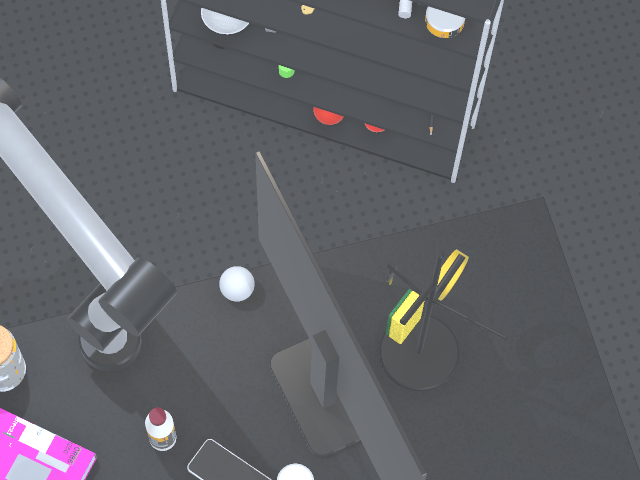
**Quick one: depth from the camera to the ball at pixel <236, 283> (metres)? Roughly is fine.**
3.2

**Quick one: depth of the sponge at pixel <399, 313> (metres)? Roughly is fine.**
2.8

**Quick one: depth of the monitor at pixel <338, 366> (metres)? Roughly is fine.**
3.0

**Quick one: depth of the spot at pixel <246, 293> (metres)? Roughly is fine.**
3.2

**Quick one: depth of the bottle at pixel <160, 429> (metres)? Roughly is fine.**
3.0

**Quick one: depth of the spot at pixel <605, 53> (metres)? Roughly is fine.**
4.4

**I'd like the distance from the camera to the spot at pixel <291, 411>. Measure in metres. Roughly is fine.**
3.2

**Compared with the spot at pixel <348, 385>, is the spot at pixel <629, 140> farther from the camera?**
Yes.

